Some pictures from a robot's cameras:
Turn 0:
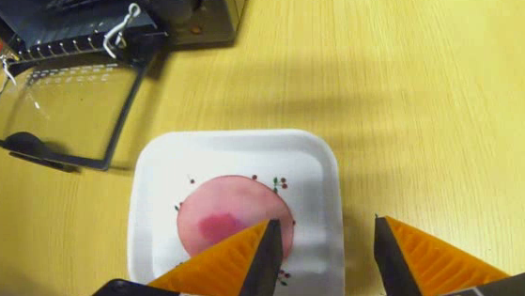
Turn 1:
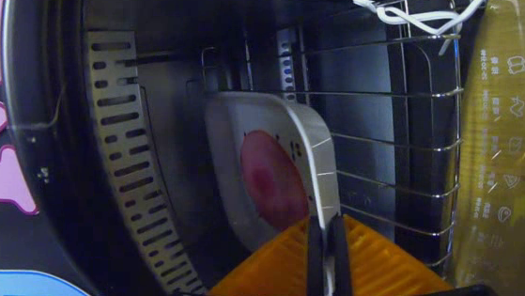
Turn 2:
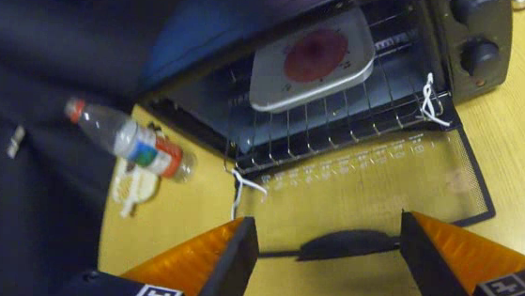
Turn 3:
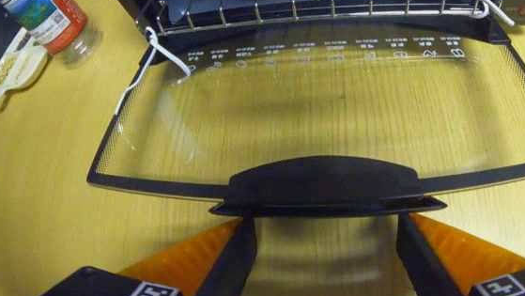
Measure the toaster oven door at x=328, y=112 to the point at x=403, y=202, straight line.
About 83 millimetres apart.
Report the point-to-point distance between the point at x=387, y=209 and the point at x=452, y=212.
My estimate is 55 millimetres.
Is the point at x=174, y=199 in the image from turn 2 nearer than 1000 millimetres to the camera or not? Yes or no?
Yes
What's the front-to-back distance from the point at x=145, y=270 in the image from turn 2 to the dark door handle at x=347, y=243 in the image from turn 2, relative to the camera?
The dark door handle at x=347, y=243 in the image from turn 2 is farther by 173 millimetres.
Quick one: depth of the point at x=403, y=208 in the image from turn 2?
260 millimetres from the camera.
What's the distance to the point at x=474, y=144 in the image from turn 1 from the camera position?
Looks like 130 millimetres.
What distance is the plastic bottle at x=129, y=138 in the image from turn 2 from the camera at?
Around 382 millimetres.
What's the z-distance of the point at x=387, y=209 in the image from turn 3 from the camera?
Approximately 125 millimetres.
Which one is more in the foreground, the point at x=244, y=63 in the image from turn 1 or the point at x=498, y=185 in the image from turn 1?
The point at x=498, y=185 in the image from turn 1 sits closer.
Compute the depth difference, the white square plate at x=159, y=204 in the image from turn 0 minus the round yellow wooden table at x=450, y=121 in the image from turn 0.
About 32 millimetres.
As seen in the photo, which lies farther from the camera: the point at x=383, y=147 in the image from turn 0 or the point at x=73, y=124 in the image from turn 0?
The farther one is the point at x=73, y=124 in the image from turn 0.
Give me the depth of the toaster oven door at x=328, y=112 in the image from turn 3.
Roughly 182 millimetres.
